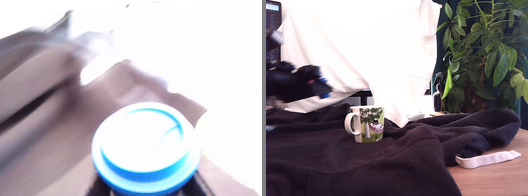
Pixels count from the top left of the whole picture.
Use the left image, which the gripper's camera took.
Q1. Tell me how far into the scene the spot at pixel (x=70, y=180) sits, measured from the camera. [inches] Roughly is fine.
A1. Approx. 4 in

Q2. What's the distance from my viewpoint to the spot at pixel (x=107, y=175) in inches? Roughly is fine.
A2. Approx. 4 in

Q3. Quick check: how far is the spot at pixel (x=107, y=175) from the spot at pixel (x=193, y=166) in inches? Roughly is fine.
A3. Approx. 1 in

